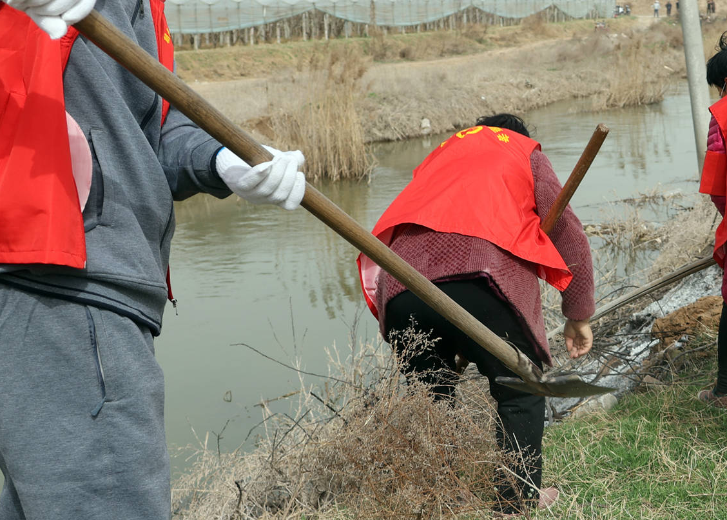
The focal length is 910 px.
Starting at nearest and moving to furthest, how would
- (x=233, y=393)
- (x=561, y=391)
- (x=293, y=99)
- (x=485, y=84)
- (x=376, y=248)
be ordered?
(x=376, y=248) < (x=561, y=391) < (x=233, y=393) < (x=293, y=99) < (x=485, y=84)

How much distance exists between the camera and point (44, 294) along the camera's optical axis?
1694 mm

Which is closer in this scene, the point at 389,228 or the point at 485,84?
the point at 389,228

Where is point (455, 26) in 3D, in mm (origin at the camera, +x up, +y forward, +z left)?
(10529, 40471, -4159)

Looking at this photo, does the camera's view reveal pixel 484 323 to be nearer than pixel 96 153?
No

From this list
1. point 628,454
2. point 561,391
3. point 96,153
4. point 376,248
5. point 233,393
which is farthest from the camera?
point 233,393

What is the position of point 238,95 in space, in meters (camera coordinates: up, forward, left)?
(2.90, 16.25, 2.16)

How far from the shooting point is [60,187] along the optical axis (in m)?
1.64

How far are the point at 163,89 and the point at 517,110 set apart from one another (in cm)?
1816

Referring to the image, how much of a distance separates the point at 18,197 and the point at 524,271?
1.93 metres

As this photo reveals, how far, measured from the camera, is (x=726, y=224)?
387 cm

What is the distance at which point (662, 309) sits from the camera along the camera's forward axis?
608 cm

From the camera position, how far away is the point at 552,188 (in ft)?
10.8

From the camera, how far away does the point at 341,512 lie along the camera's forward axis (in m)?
3.44

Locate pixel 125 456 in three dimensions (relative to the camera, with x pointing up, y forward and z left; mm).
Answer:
(-351, 1729, 422)

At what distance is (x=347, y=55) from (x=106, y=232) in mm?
12984

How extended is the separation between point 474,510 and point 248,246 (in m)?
7.69

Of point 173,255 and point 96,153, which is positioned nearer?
point 96,153

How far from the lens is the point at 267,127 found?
42.2 feet

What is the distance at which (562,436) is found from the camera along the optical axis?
3.99m

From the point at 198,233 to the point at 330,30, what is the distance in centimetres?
2502

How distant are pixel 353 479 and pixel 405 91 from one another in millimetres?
15048

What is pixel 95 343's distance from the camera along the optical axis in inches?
67.3
